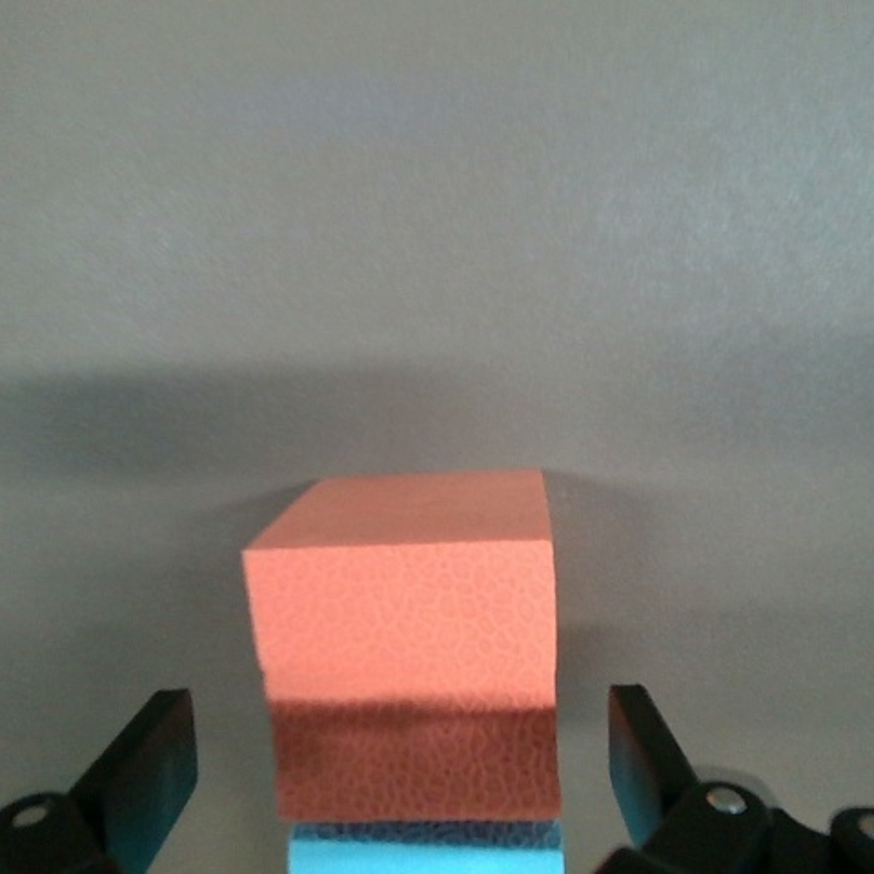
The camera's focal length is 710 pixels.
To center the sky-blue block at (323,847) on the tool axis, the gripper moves 1 inch left and 1 inch down.
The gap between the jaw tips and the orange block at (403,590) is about 2 inches.
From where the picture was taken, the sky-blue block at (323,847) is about 6 inches away.
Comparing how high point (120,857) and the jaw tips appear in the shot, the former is lower.
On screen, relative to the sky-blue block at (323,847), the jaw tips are higher.
